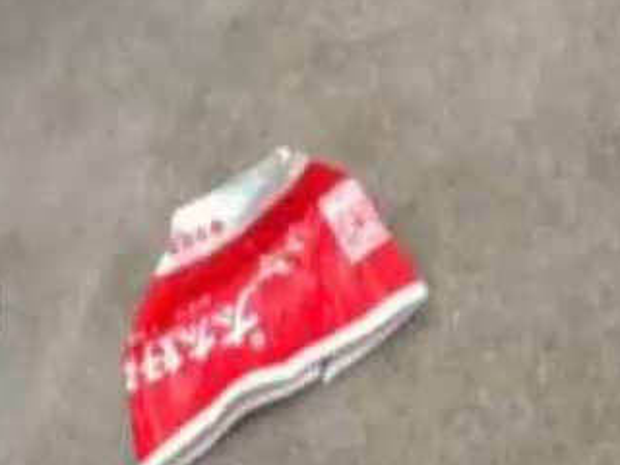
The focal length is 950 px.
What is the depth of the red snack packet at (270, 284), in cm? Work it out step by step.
True size ≈ 15.2 cm
Edge pixels: (125, 371), (379, 219)
Size in pixels = √((379 − 125)² + (371 − 219)²) = 296 px
Depth = focal length × true size / size in pixels = 950 × 15.2 / 296 = 48.8 cm
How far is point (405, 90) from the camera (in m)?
0.611
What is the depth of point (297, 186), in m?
0.509
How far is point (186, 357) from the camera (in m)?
0.512
